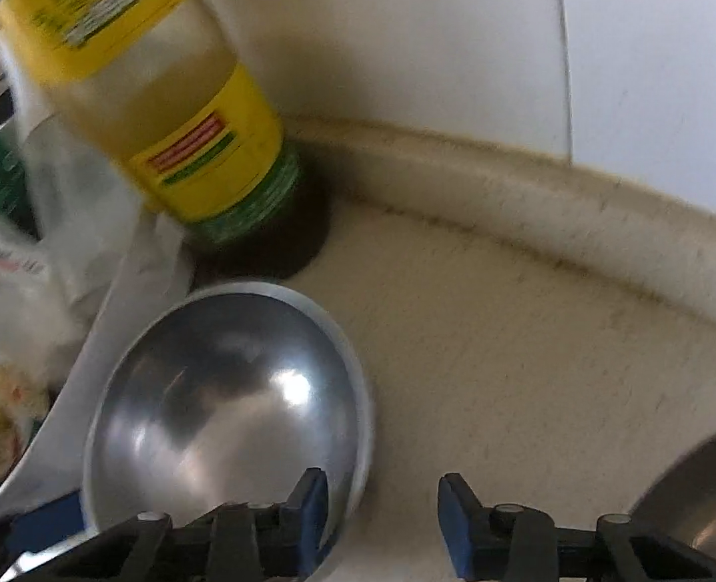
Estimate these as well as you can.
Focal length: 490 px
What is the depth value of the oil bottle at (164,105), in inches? 6.1 in.
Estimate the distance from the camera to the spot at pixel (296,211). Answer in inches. 8.7 in.
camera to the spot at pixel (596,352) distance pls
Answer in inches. 6.8 in.
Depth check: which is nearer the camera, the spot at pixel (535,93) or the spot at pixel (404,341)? The spot at pixel (535,93).
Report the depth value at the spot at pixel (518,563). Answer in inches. 2.6 in.
